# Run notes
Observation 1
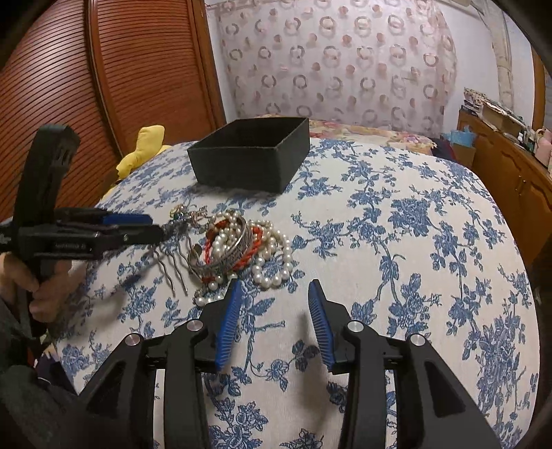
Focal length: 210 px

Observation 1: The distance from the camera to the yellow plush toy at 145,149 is 59.1 centimeters.
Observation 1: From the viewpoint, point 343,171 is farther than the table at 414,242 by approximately 9.8 centimeters.
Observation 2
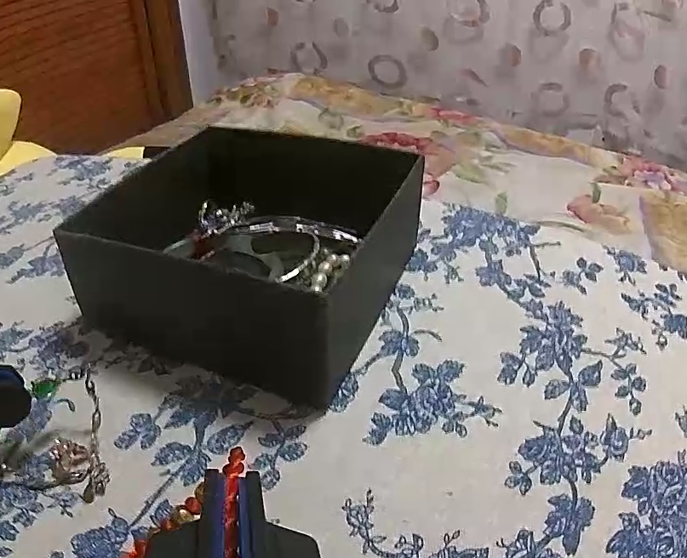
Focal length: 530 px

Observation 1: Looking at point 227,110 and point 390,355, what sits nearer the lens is point 390,355.
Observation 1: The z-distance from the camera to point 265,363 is 11.4 centimeters.
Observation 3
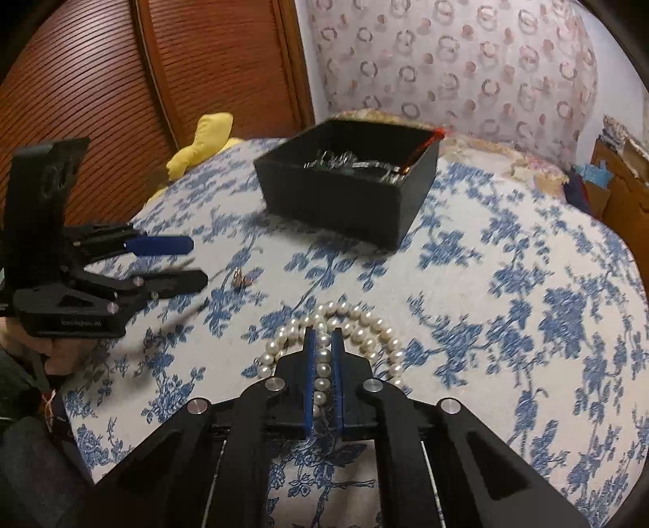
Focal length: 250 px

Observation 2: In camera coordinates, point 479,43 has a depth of 183.3 centimeters.
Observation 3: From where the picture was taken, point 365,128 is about 23.3 centimeters away.
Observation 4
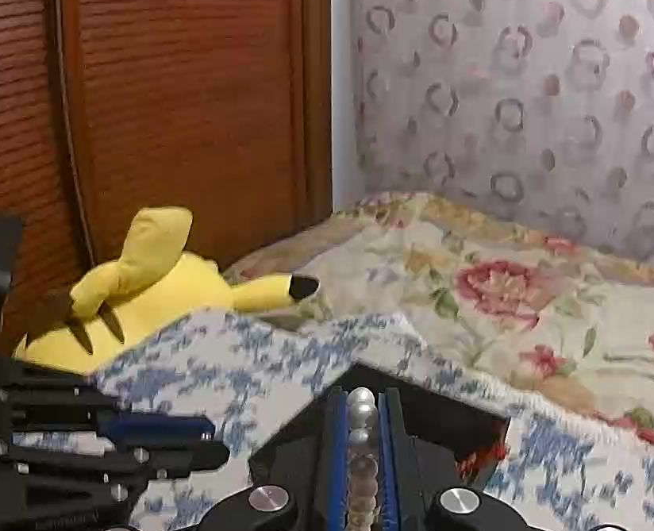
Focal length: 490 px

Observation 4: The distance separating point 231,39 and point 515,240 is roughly 96.4 centimeters.
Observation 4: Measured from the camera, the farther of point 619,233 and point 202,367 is point 619,233.
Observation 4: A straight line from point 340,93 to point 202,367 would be 209.2 centimeters long.
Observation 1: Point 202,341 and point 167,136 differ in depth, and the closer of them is point 202,341.
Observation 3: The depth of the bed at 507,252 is 16.0 centimeters.
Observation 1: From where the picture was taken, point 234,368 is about 11.3 centimeters away.
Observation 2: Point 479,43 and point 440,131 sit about 85.4 centimeters from each other.
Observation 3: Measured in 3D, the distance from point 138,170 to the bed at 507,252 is 98.4 centimeters.
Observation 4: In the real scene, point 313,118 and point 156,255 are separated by 91.5 centimeters, point to point.
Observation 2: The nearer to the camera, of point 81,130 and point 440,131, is point 81,130.
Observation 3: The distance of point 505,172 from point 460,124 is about 106.6 centimeters.
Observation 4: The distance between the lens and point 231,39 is 109.8 centimeters.
